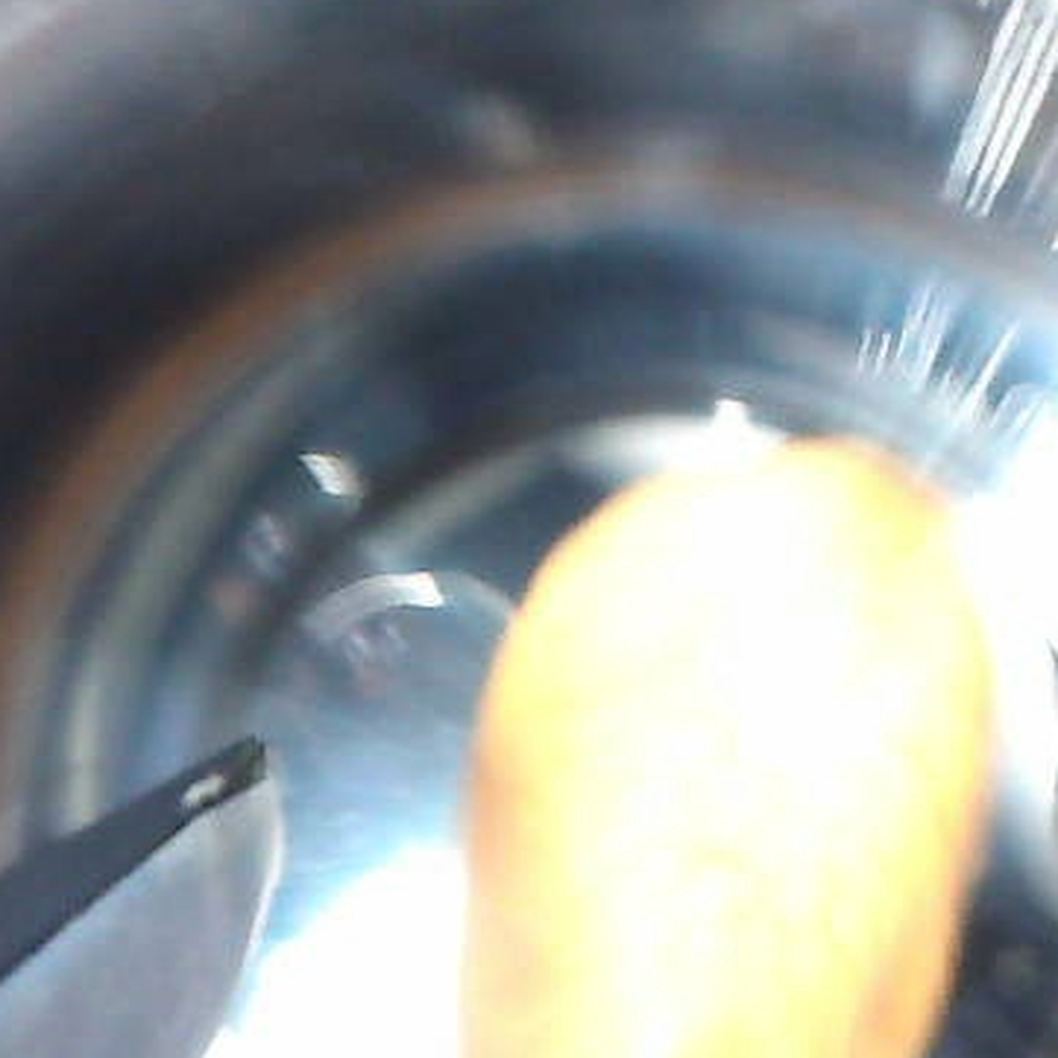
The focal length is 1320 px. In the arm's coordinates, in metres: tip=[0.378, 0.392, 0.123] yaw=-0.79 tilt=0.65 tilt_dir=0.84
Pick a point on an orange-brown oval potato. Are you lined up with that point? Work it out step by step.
Orange-brown oval potato: pixel (734, 734)
Going straight down, the gripper lands at: (667, 772)
Error right in the image ~ 0.007 m
Error up in the image ~ 0.003 m
Image right, in the arm's axes = (cos(yaw), sin(yaw)) = (cos(-0.79), sin(-0.79)) = (0.704, -0.710)
Image up, in the arm's axes = (-sin(yaw), cos(yaw)) = (0.710, 0.704)
Move = error right * image right + error up * image up = 0.007 * (0.704, -0.710) + 0.003 * (0.710, 0.704) = (0.007, -0.003) m
New position = tip + move = (0.378, 0.392) + (0.007, -0.003) = (0.385, 0.389) m
Length of the move = sqrt(0.007**2 + (-0.003)**2) = 0.008 m
Lined up (within 0.02 m)? 0.008 < 0.02, so yes
